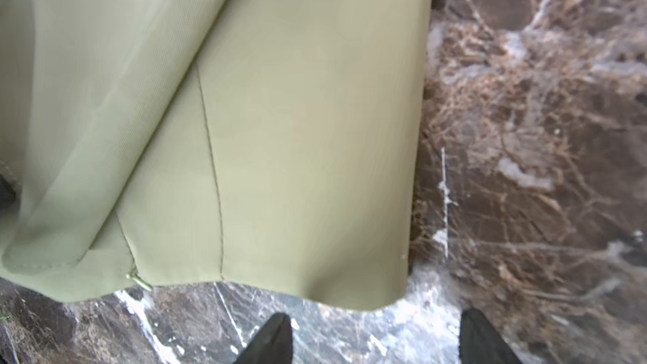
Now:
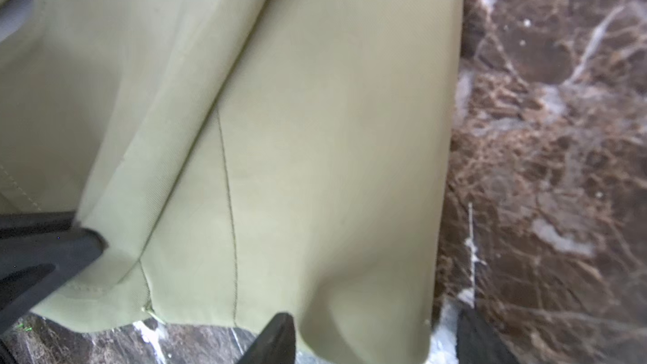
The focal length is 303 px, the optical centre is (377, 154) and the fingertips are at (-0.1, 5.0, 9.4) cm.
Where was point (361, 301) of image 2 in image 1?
[343, 248]
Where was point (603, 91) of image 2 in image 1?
[559, 35]
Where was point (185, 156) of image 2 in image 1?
[161, 114]
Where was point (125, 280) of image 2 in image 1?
[102, 248]
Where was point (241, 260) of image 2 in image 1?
[226, 216]
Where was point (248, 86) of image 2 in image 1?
[228, 42]
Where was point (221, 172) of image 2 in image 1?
[202, 131]
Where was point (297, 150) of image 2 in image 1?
[279, 104]
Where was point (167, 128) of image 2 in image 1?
[149, 78]
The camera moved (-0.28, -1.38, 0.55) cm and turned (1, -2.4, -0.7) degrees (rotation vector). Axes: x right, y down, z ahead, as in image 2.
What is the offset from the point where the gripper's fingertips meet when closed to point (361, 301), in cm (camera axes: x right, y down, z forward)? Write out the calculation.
Same point in image 1: (343, 248)
Lens distortion: small
With the camera's turn undone = (343, 248) rotated by (-1, 2.4, 0.7) degrees = (354, 253)
Disparity in y = 253 - 301 = -48 px
Pixels from centre = 253 - 154 = 99 px
Depth = (focal length * move down - pixels from centre * move ahead) / disparity = (303 * (-1.38) - 99 * 0.55) / (-48) = (-418.14 - 54.45) / (-48) = -472.59 / (-48) = 9.8 cm
Right of the camera ~ -0.5 cm
Down from the camera ~ 4.5 cm
From the fingertips = (right, down, depth) - fingertips = (-0.5, 4.5, 9.8) - (-0.1, 5.0, 9.4) = (-0.4, -0.5, 0.4) cm
Is that point where the fingertips would close? maybe
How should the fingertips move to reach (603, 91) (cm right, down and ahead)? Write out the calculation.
Same point in image 1: (559, 35)
Lens distortion: small, but non-square pixels can throw off triangulation
Estimated depth ~ 7.6 cm
Right of the camera = (x - centre x) * depth / focal length = (603 - 377) * 7.6 / 303 = 5.7 cm
Down from the camera = (y - centre y) * depth / focal length = (91 - 154) * 7.6 / 303 = -1.6 cm
From the fingertips = (right, down, depth) - fingertips = (5.7, -1.6, 7.6) - (-0.1, 5.0, 9.4) = (5.8, -6.6, -1.8) cm
Is that point where the fingertips would close? no
